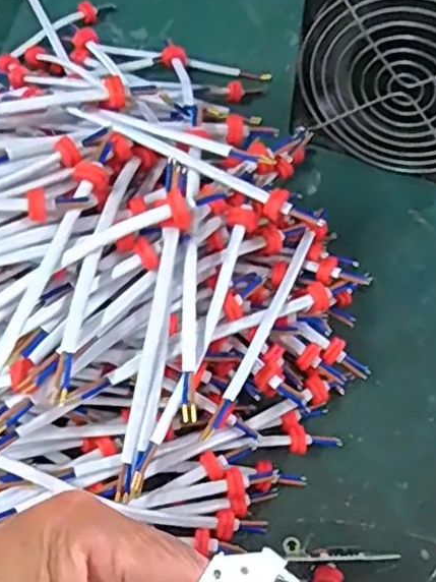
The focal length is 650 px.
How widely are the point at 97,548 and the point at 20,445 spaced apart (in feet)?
0.35

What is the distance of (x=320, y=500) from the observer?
0.29m

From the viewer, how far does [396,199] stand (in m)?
0.38

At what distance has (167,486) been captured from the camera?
10.86 inches

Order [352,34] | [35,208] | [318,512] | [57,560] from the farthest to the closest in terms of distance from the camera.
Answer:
[352,34] > [318,512] > [35,208] > [57,560]

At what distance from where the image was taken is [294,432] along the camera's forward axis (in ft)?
0.97

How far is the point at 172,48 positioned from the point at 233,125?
14.6cm

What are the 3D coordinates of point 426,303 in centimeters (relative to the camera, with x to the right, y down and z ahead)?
(11.2, 0.7, 34.6)

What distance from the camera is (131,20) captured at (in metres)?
0.46

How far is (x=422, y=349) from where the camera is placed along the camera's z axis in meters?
0.33

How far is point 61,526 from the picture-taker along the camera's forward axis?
17.8 cm

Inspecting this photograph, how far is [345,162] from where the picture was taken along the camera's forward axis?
39.6 cm

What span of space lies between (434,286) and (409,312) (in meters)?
0.02

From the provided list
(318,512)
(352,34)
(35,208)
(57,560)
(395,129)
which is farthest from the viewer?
(395,129)

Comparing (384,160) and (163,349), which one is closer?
(163,349)

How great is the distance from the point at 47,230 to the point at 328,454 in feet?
0.54

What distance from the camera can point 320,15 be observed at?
0.33m

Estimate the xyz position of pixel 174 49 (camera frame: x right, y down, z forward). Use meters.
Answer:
(-0.027, -0.150, 0.425)

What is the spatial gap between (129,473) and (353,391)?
0.12 m

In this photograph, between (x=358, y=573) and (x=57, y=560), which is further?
(x=358, y=573)

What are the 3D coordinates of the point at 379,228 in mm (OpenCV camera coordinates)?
(92, -35, 372)

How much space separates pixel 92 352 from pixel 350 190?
0.19 metres

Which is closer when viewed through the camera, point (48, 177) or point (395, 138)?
point (48, 177)
